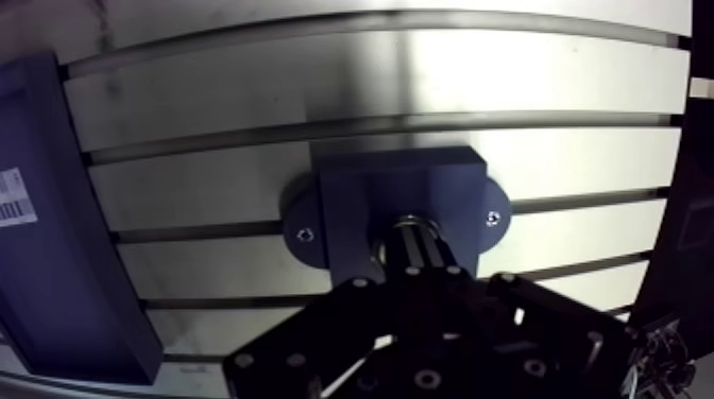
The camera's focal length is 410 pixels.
point column 482, row 63 or point column 34, row 238 in front	Point column 482, row 63.
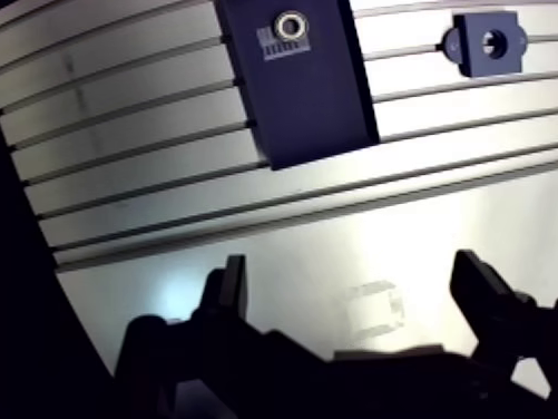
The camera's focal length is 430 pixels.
the small pale label at column 272, row 46 or the table at column 140, row 201 in front	The small pale label.
